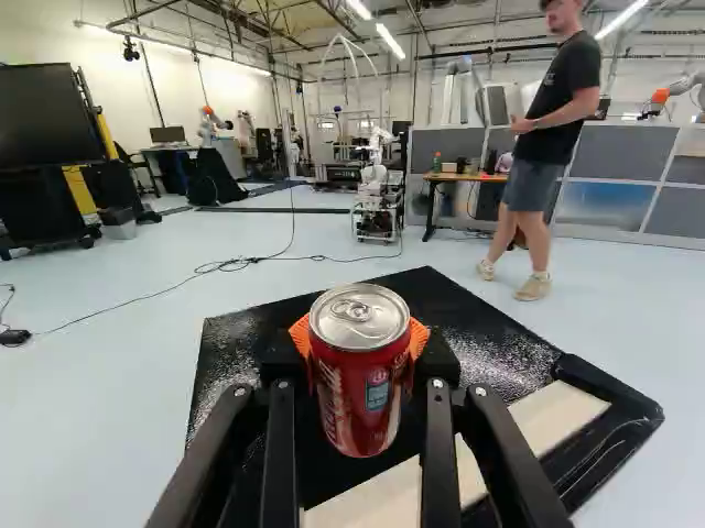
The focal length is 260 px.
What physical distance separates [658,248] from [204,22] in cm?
888.8

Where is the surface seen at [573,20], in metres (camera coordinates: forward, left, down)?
(1.418, -1.187, -1.449)

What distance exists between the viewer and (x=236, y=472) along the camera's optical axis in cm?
11.2

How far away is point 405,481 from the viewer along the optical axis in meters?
0.229

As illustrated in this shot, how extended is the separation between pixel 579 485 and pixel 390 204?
303.1 centimetres

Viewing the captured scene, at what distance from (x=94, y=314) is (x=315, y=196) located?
4.233 meters

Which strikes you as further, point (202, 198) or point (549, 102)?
point (202, 198)

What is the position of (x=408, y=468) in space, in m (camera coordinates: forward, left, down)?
(0.239, -0.041, 0.175)

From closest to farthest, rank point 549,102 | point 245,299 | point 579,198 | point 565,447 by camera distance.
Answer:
point 565,447 < point 549,102 < point 245,299 < point 579,198

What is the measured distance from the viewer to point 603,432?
0.866 feet

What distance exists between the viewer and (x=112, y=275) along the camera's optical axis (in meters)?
2.387

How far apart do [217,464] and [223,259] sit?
2.980 meters

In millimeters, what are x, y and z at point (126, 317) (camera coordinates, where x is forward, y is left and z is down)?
(1791, 1631, 285)

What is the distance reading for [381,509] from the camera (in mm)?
211

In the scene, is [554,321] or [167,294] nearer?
[554,321]

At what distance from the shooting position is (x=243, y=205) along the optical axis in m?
4.939

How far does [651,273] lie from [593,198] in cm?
100.3

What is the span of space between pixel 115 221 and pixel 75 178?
155.4 centimetres

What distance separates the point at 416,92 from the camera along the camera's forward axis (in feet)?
21.859

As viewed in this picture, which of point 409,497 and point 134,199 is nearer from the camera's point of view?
point 409,497

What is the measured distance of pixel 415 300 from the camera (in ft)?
1.584

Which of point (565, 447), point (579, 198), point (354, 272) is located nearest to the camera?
point (565, 447)

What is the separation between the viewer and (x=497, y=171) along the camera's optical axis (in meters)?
3.012
